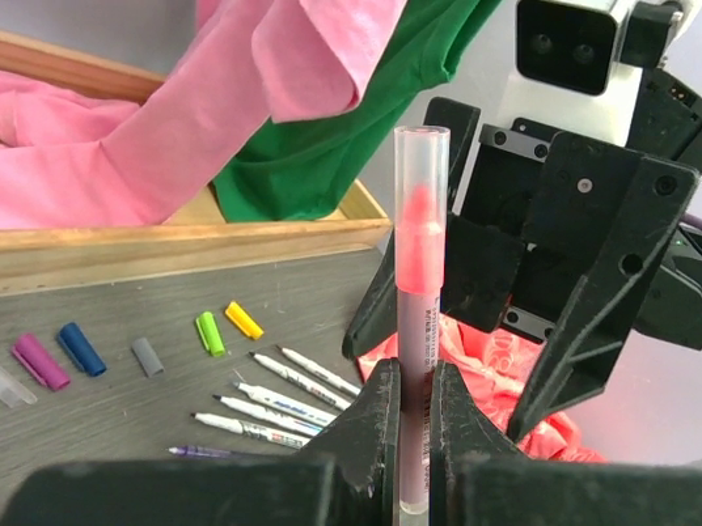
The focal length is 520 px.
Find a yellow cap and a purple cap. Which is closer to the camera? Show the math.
Yellow cap: at (233, 313), depth ~ 47.9 cm
Purple cap: at (28, 350), depth ~ 32.6 cm
Depths: 32.6 < 47.9
Closer: purple cap
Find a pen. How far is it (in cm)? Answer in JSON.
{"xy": [292, 376], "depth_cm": 48.4}
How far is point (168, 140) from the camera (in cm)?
39.0
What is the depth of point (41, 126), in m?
0.425
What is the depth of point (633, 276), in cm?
19.2
